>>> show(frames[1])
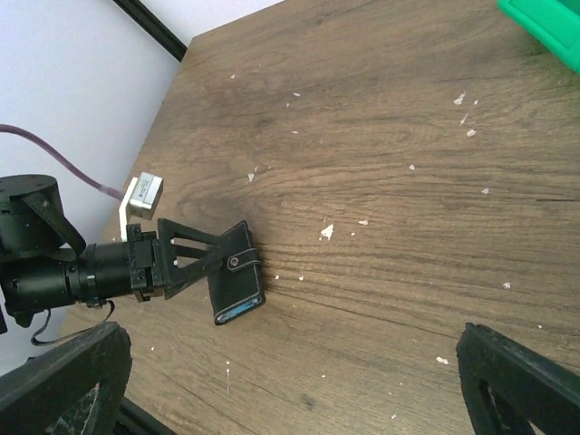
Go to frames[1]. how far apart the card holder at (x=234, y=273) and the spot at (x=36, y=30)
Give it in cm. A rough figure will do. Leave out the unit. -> 61
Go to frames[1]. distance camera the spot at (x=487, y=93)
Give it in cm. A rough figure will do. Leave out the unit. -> 35
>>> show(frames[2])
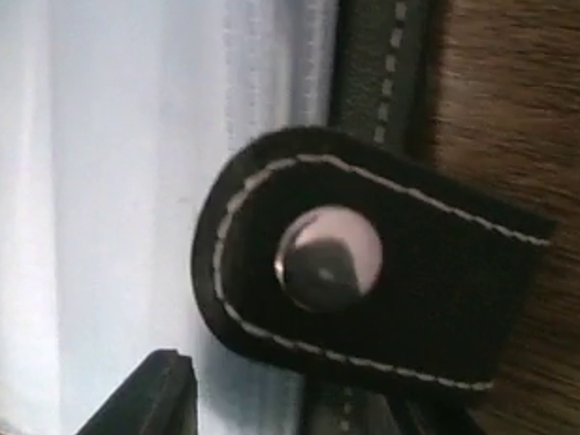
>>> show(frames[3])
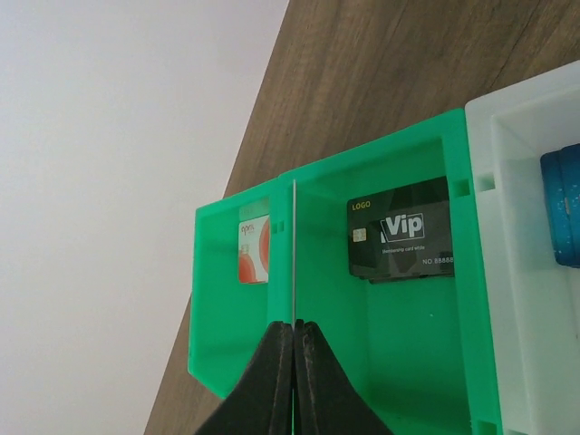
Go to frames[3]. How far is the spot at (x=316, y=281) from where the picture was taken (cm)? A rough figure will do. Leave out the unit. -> 23
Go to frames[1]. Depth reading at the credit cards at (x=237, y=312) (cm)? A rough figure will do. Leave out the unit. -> 39
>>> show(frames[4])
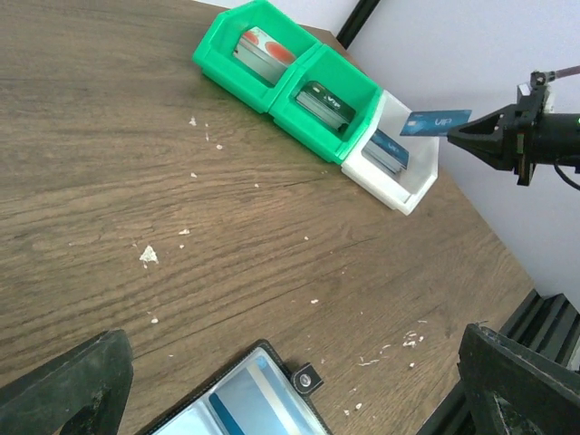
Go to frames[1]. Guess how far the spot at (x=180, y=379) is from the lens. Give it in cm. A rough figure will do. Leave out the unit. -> 42
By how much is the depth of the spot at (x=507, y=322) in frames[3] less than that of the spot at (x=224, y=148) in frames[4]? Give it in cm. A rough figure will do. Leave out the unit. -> 31
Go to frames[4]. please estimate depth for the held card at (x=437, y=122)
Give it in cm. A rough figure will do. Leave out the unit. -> 49
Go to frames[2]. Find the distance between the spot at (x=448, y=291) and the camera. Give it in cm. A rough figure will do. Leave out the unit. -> 7
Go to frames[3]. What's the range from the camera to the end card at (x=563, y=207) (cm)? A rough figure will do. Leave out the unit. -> 16
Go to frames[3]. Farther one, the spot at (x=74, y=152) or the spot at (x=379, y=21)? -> spot at (x=74, y=152)
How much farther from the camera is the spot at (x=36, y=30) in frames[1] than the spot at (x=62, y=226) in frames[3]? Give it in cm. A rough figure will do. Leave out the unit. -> 28
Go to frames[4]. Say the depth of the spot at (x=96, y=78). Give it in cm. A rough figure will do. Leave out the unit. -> 39
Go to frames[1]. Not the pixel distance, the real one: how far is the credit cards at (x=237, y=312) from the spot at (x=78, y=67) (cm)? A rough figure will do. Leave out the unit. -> 62
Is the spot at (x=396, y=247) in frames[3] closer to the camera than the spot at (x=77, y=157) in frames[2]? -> No
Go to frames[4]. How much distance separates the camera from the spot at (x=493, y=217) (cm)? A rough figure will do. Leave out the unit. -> 71
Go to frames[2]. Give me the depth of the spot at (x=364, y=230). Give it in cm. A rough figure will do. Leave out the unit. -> 7
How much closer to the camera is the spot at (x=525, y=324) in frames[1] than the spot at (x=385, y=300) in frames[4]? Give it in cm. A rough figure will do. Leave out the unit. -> 16
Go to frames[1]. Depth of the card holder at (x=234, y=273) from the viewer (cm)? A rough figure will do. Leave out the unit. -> 41
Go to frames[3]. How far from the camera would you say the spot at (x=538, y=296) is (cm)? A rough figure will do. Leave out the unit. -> 13
